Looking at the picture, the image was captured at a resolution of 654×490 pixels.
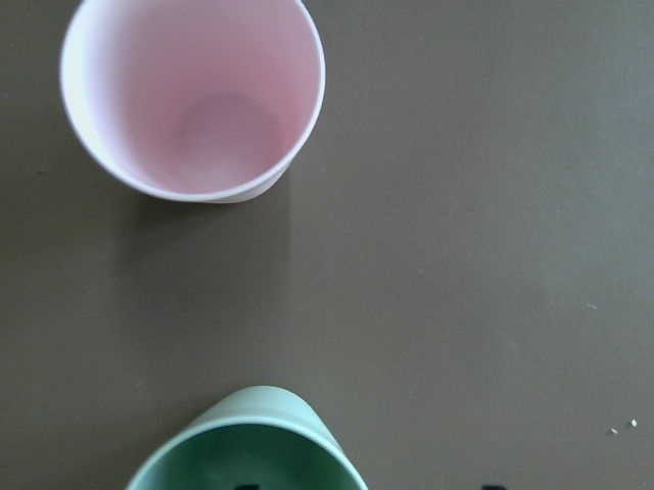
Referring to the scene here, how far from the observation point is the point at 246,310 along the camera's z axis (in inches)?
8.43

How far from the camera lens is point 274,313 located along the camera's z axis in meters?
0.215

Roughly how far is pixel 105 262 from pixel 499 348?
0.185 m

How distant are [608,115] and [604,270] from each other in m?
0.077

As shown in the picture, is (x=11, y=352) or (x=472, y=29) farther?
(x=472, y=29)

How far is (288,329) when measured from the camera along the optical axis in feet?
0.707

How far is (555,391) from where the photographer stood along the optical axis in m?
0.226

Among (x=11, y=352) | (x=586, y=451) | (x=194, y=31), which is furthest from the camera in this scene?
(x=586, y=451)

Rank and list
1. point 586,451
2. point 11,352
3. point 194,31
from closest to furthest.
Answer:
point 194,31, point 11,352, point 586,451

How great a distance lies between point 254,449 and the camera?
0.210 m

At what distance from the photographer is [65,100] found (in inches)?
5.08

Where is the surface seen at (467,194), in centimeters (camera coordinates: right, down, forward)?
(6.7, -2.4, 22.7)

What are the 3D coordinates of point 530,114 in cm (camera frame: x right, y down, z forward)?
(9.9, -6.3, 23.2)

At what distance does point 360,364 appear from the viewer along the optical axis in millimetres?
218

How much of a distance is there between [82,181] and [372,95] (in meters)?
0.138

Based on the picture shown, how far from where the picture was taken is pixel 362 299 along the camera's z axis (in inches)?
8.63

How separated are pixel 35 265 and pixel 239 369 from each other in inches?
3.95

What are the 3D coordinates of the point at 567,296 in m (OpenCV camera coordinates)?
(0.116, 0.026, 0.229)

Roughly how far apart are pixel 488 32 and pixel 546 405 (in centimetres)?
18.3

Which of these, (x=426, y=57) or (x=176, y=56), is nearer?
(x=176, y=56)

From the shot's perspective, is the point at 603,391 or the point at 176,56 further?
the point at 603,391

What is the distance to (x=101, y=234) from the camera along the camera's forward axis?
8.27 inches

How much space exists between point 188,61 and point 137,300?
10.5 centimetres
